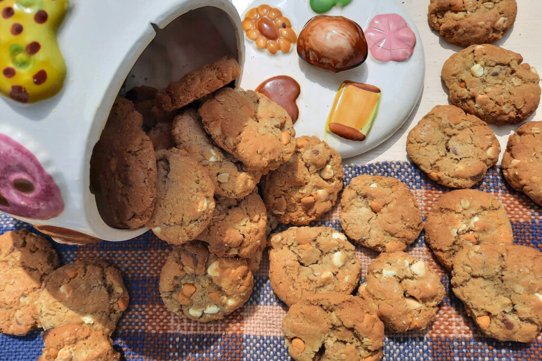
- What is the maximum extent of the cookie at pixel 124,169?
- Lengthwise, the cookie at pixel 124,169 comes in at around 0.077 m.
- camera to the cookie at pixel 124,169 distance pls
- From the viewpoint of this photo, the cookie at pixel 124,169 is 0.300 m away.
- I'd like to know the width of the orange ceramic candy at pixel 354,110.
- The true width of the orange ceramic candy at pixel 354,110 is 0.035 m.
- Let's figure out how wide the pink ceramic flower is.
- To fit around the pink ceramic flower, the fingers should spread 0.038 m.
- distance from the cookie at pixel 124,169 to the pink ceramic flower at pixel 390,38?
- The cookie at pixel 124,169 and the pink ceramic flower at pixel 390,38 are 0.237 m apart.
